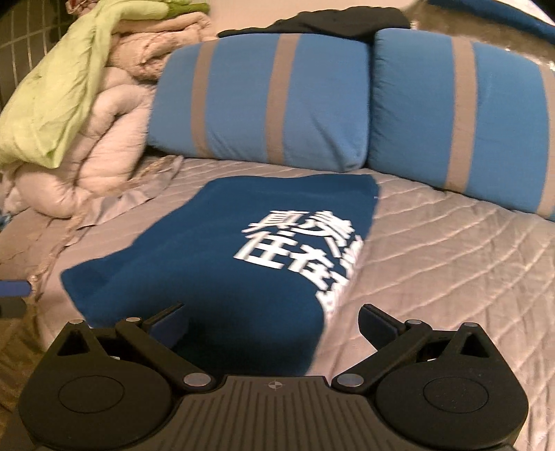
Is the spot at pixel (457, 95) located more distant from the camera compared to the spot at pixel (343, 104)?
No

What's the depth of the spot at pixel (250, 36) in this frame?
51.6cm

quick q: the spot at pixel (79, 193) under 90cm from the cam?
Yes

